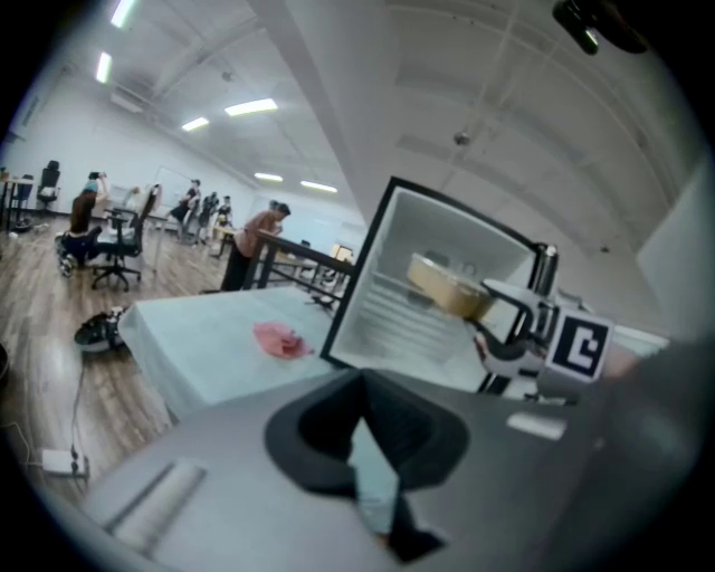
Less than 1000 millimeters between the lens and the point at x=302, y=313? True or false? True
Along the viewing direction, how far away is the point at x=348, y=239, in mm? Its depth is about 4583 millimeters.
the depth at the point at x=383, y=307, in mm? About 547 millimeters from the camera.
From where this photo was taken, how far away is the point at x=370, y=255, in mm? 347 millimeters, roughly.
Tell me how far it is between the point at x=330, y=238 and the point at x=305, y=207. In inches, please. Just about 52.1 inches.
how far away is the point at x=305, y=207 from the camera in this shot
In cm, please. About 470.8 centimeters.
